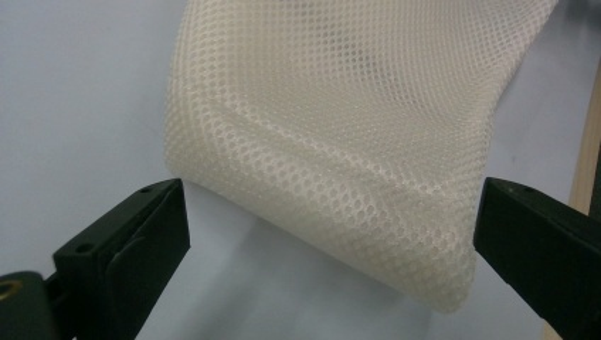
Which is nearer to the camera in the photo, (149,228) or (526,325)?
(149,228)

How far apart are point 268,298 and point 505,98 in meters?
0.209

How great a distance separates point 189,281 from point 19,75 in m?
0.147

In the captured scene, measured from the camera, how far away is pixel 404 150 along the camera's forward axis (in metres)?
0.142

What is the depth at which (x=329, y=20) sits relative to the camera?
0.571 ft

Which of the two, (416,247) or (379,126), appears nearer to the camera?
(416,247)

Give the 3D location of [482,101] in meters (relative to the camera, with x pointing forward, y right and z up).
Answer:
(0.190, 0.113, 0.043)

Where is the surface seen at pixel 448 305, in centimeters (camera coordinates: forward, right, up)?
(10.7, 5.2, -4.7)

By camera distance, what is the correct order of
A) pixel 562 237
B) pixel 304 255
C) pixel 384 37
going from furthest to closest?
1. pixel 384 37
2. pixel 304 255
3. pixel 562 237

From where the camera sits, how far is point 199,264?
0.445 feet

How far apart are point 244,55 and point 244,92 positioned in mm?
20

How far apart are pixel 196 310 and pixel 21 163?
10.9cm

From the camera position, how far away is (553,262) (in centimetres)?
6.8

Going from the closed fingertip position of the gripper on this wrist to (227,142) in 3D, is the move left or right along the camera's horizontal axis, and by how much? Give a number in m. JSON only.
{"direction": "left", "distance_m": 0.040}

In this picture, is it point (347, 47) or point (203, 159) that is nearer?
point (203, 159)

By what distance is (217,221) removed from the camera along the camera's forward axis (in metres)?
0.146

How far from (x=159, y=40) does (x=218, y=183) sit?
11.8 cm

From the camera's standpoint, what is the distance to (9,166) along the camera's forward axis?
0.142 meters

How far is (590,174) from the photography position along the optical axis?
0.196 meters

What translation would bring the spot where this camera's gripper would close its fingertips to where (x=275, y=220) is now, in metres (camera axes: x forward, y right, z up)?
(0.017, -0.020, -0.014)

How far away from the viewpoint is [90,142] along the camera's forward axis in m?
0.154

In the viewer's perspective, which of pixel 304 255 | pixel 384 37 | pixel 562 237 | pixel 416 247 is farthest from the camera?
pixel 384 37

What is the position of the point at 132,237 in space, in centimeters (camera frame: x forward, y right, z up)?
(6.6, -3.6, -1.5)

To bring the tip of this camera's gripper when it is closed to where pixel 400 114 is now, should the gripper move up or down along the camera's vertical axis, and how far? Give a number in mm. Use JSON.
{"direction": "up", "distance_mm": 38}

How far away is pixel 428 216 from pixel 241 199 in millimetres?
76

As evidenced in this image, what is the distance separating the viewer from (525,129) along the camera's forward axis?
20.6cm

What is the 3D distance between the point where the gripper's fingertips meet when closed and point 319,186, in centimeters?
0.8
